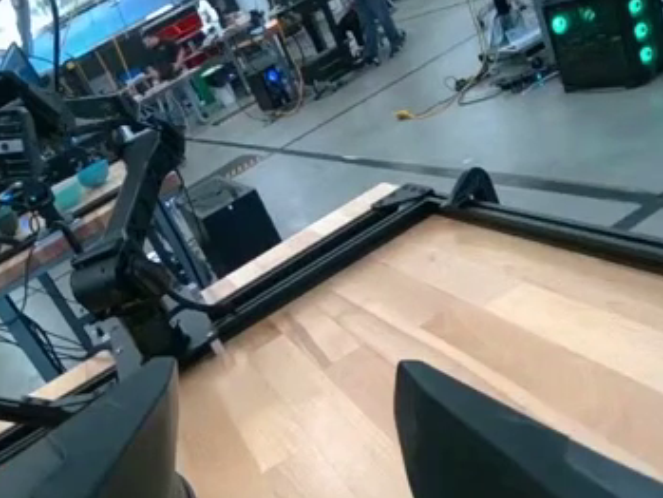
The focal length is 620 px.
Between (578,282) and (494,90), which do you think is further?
(494,90)

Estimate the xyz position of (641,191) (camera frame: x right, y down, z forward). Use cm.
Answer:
(116.1, -21.5, 253.5)

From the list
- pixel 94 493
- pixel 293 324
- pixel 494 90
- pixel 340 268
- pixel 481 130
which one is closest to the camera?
pixel 94 493

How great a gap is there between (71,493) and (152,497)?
0.025m

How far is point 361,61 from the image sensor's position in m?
6.200

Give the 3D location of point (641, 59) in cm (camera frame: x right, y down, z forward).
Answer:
(158.6, -97.8, 350.0)

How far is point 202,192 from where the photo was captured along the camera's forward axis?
9.829 ft

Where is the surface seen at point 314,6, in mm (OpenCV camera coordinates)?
(-176, -2141, 5572)

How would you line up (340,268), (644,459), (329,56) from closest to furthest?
1. (644,459)
2. (340,268)
3. (329,56)

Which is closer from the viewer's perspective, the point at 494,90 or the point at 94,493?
the point at 94,493

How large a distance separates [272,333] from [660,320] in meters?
0.370

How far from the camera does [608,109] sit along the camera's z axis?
340.3cm

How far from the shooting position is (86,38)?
16.014ft

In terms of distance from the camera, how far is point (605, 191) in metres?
2.651

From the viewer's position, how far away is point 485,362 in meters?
0.497

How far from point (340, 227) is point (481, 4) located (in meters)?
5.509

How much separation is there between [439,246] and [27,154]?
1.440 feet

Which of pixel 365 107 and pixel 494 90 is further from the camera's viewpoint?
pixel 365 107

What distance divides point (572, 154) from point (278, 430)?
9.408 ft

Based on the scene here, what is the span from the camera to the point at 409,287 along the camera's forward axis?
0.650 meters

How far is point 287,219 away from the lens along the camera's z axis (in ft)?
12.732

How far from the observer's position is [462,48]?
18.137ft

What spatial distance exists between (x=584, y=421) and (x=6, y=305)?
1.980m
